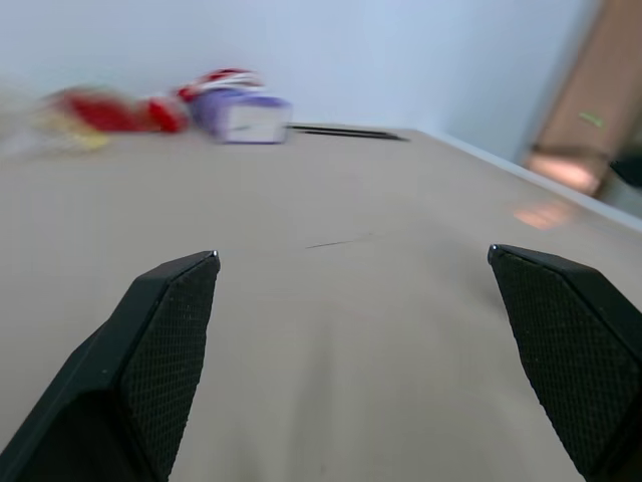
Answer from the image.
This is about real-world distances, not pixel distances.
The straight-line distance between the point at (504, 254) and the point at (153, 122) is 549 millimetres.
The point at (504, 254) has a depth from the camera of 96 millimetres.
Of the point at (419, 138) and the point at (153, 122), the more remote from the camera is the point at (419, 138).
The distance between the lens and the point at (466, 151) is 756 millimetres.
As the crow flies, the point at (194, 115) to the point at (466, 151) is 495 millimetres.
The image puts the point at (315, 406) at a depth of 193 millimetres.
Between the point at (194, 115) and the point at (174, 308), the one lying at greater depth is the point at (194, 115).
